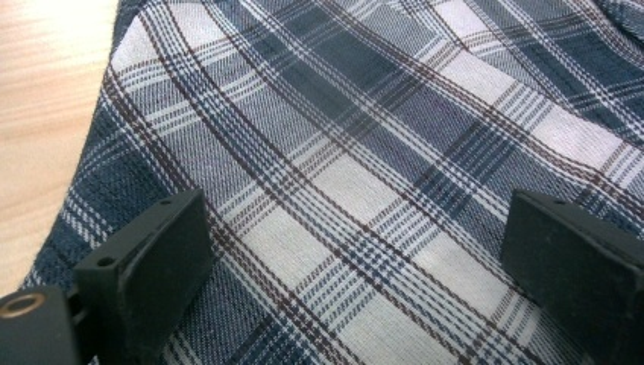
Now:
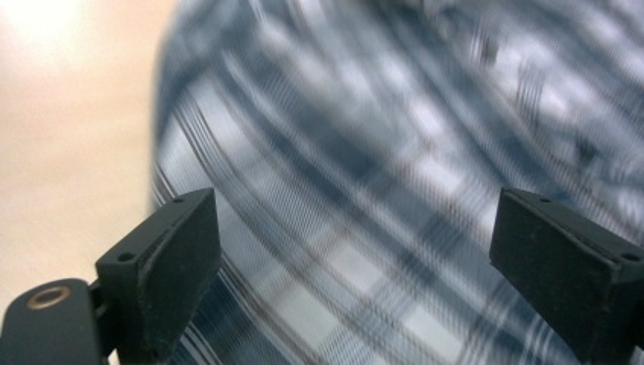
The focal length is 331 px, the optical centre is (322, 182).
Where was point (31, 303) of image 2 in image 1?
on the gripper
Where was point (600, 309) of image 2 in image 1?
on the gripper
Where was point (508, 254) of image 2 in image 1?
on the gripper
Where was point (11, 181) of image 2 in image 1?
out of view
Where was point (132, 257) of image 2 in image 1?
on the gripper
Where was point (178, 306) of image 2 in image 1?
on the gripper
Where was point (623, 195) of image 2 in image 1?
out of view
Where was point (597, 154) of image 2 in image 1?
out of view
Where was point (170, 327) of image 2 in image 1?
on the gripper
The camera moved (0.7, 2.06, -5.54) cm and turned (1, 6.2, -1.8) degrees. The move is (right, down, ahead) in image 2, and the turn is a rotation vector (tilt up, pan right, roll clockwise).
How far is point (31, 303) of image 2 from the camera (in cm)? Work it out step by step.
Match in image 1: it moves with the camera, so can't triangulate
Depth by eye ≈ 5.8 cm
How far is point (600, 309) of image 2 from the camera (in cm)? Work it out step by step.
Match in image 1: it moves with the camera, so can't triangulate
Depth by eye ≈ 6.3 cm
